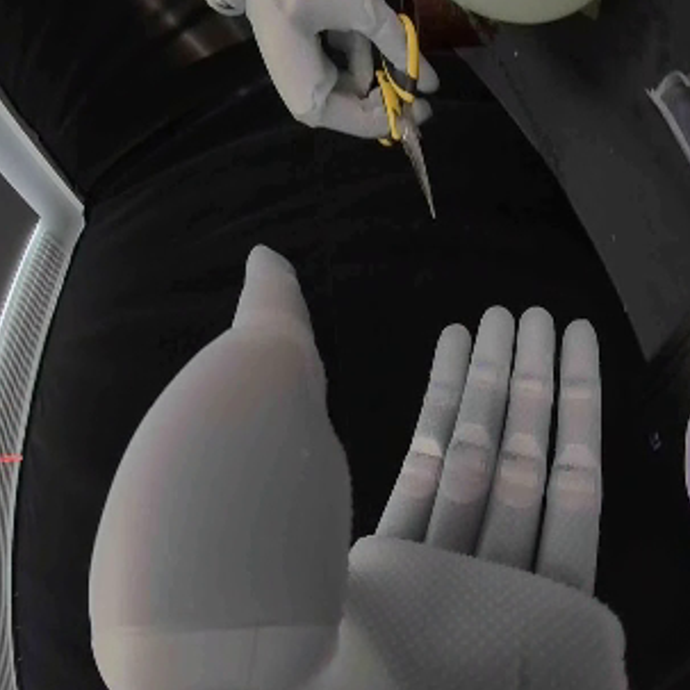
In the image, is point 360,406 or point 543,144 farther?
point 360,406

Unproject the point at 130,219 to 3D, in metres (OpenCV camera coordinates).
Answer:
(-0.808, -0.397, 0.993)

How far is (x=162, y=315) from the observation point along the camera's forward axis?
2.487ft

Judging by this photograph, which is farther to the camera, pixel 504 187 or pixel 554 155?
pixel 504 187

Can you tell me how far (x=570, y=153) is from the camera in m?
0.247

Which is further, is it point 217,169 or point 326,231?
point 217,169

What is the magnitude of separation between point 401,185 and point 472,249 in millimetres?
229

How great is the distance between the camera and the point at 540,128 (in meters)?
0.284

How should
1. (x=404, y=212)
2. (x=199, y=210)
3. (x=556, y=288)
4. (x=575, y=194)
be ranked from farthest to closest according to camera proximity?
(x=199, y=210), (x=404, y=212), (x=556, y=288), (x=575, y=194)

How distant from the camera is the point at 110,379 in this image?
72.8 cm

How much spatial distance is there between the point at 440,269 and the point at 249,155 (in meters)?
0.696

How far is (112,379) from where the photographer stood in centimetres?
72.5

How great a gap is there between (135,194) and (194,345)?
2.574 ft

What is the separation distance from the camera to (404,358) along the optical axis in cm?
56.3

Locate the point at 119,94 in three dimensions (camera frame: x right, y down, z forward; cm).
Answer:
(-83.5, -76.9, 85.7)

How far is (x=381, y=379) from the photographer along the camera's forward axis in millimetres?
559

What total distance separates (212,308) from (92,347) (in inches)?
19.54

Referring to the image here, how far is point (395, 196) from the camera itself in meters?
0.717

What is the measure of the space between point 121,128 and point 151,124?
0.409ft

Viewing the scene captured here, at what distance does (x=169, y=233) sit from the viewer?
883 mm

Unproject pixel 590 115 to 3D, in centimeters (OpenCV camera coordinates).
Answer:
(21.9, -17.5, 20.2)

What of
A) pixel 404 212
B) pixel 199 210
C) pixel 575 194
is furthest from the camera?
pixel 199 210

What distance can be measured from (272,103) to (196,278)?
61.1 cm
